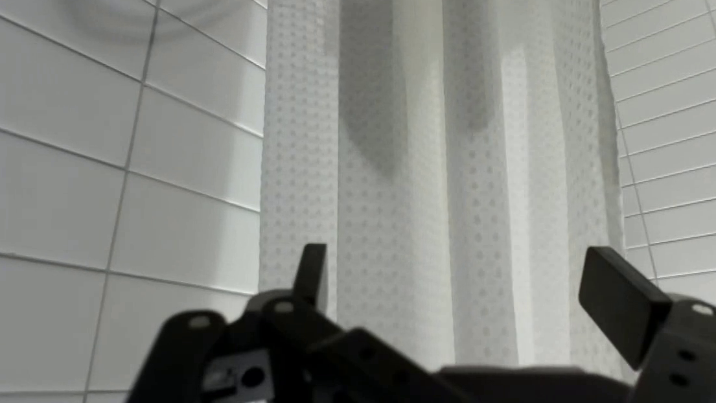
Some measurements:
Input: Quick one: how much further out is the spot at pixel [136, 311] than the spot at pixel [691, 310] (centimeters)? Tell me briefly.
Output: 21.2 centimeters, approximately.
Input: Determine the distance from the spot at pixel [691, 310] to the spot at pixel [136, 311]. (Unit: centimeters) Answer in a sentence.
Output: It comes to 31.8 centimeters.
Input: Guess how far the spot at pixel [8, 271] is from the lens. (Unit: centimeters) Tell me briefly.
Output: About 27.5 centimeters.
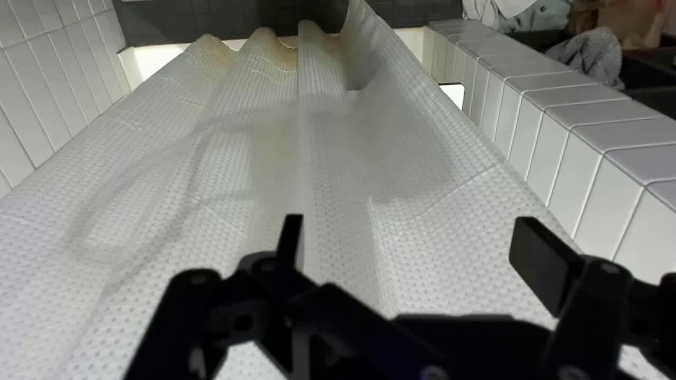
Input: Quick one: how much further out is the spot at pixel [196, 180] than the spot at pixel [423, 231] (centimeters)? Tell me briefly.
Output: 6.9 centimeters, approximately.
Input: Determine the distance from the spot at pixel [423, 231] to the spot at pixel [433, 19]. (Unit: centimeters) Answer in a sentence.
Output: It comes to 101.1 centimeters.
Input: Guess how far the spot at pixel [245, 157] is from the lens. (Unit: centimeters) Tell me briefly.
Output: About 53.0 centimeters.
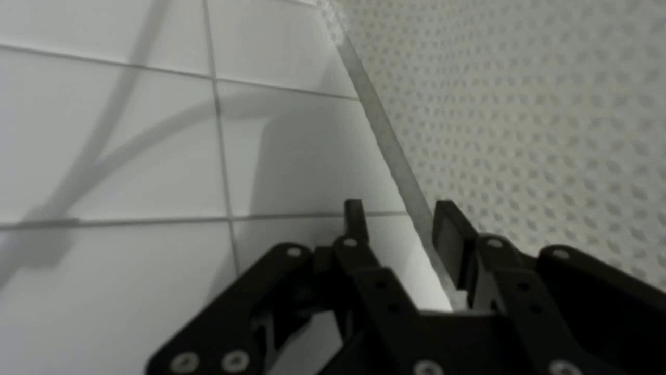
Input: Determine the distance from the spot at pixel [97, 279] to the spot at pixel [382, 90]. (Unit: centimeters) Answer in a sentence.
Output: It comes to 17.4 centimeters.
Input: Guess how far the spot at pixel [486, 51] is from the lens. (Unit: centimeters) Tell me briefly.
Output: About 18.2 centimeters.
